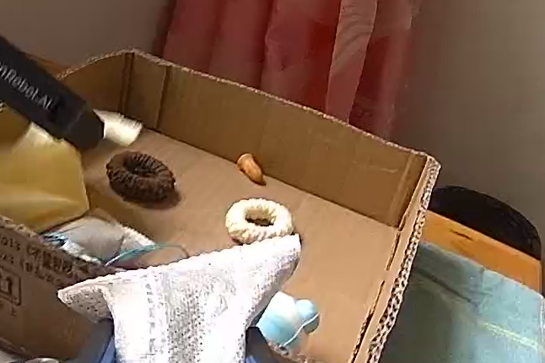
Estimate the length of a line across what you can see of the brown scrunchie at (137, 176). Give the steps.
True size ~ 4.3 cm
Edges: (107, 177), (173, 177)
Apparent size = 173 - 107 = 66 px
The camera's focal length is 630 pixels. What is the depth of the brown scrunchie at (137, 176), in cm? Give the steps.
Distance = focal length * true size / apparent size = 630 * 4.3 / 66 = 41.0 cm
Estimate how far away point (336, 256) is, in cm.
40.0
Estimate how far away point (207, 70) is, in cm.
92.7
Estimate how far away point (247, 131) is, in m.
0.468
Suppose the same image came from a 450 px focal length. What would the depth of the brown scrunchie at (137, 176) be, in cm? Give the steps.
Distance = focal length * true size / apparent size = 450 * 4.3 / 66 = 29.3 cm
